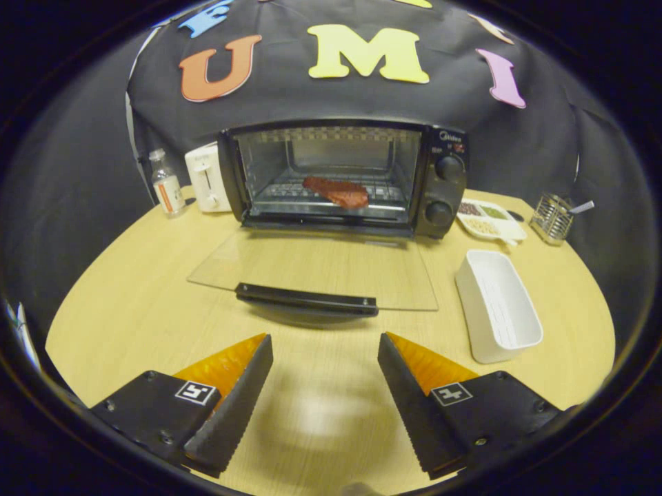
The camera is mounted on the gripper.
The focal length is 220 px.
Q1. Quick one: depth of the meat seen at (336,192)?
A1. 331 millimeters.

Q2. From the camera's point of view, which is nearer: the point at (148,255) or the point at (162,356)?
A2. The point at (162,356).

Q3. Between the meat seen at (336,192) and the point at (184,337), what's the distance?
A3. 304 millimeters.

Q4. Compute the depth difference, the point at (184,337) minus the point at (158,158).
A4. -169 millimeters.

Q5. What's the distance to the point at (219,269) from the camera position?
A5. 276 millimeters.

